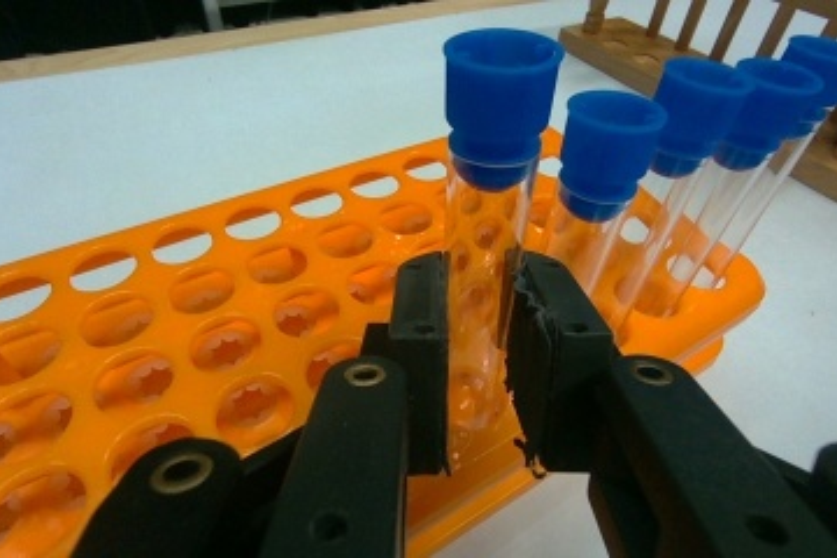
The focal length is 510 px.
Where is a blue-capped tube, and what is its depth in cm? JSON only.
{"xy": [480, 229], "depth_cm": 7.9}
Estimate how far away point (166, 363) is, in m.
0.128
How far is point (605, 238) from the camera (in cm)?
8.4
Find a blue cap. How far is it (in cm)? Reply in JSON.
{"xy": [626, 115], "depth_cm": 7.4}
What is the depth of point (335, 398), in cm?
6.7
